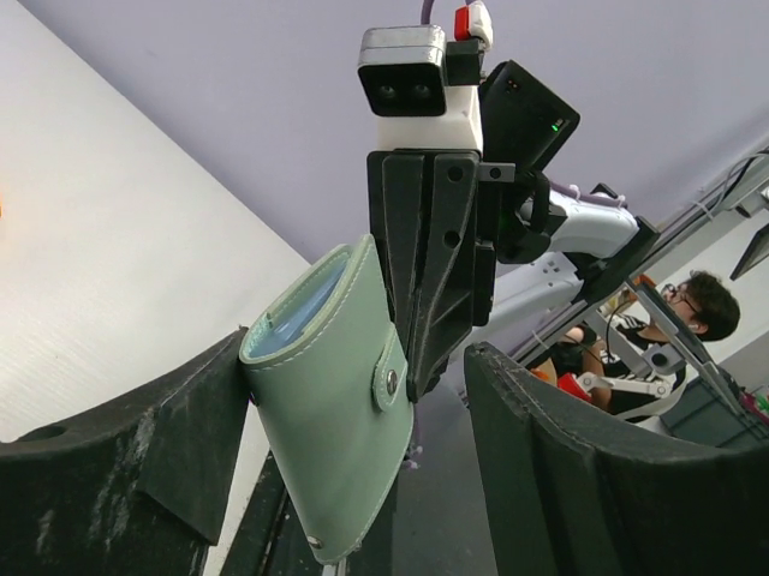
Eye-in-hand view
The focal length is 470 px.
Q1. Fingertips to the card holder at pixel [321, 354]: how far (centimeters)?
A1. 1.8 centimetres.

